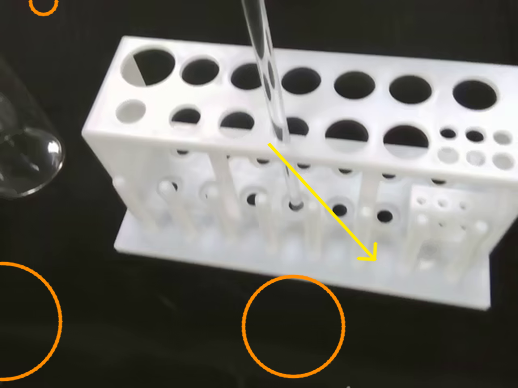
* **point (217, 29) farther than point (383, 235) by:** 110mm.
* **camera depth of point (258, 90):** 263mm.
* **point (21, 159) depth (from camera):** 332mm.
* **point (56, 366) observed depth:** 289mm.
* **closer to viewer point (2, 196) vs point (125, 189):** Point (125, 189).
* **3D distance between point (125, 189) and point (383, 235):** 156mm.
